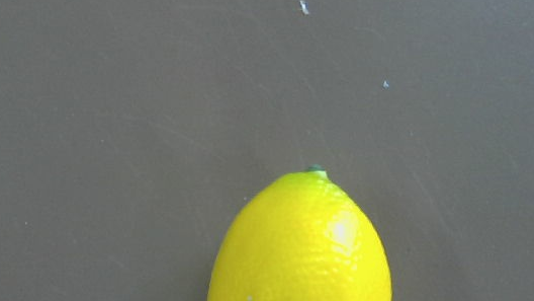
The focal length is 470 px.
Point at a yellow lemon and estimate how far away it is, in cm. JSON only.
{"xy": [300, 294], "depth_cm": 14.7}
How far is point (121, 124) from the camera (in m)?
0.219
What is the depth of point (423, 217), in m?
0.209
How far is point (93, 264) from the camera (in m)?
0.217
